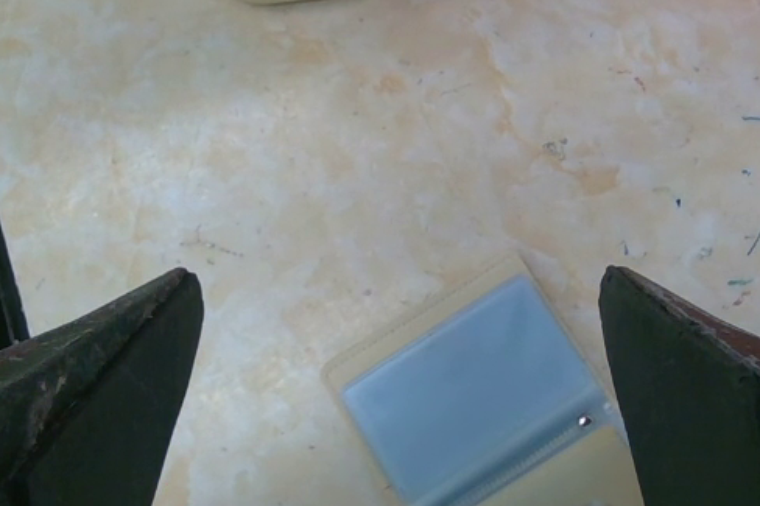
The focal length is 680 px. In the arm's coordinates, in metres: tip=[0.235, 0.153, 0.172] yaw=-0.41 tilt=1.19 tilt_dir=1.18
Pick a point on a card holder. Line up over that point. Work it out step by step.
Card holder: pixel (469, 396)
Going straight down, the gripper lands at: (424, 348)
Error right in the picture ≈ 0.020 m
Error up in the picture ≈ -0.020 m
Picture right, in the arm's axes = (cos(yaw), sin(yaw)) = (cos(-0.41), sin(-0.41)) = (0.917, -0.399)
Picture up, in the arm's axes = (-sin(yaw), cos(yaw)) = (0.399, 0.917)
Move = error right × picture right + error up × picture up = 0.020 × (0.917, -0.399) + (-0.020) × (0.399, 0.917) = (0.010, -0.026) m
Target = tip + move = (0.235, 0.153) + (0.010, -0.026) = (0.245, 0.127) m
Length of the move = √(0.010² + (-0.026)²) = 0.028 m
Lined up already (within 0.02 m)? 0.028 ≥ 0.02, so no
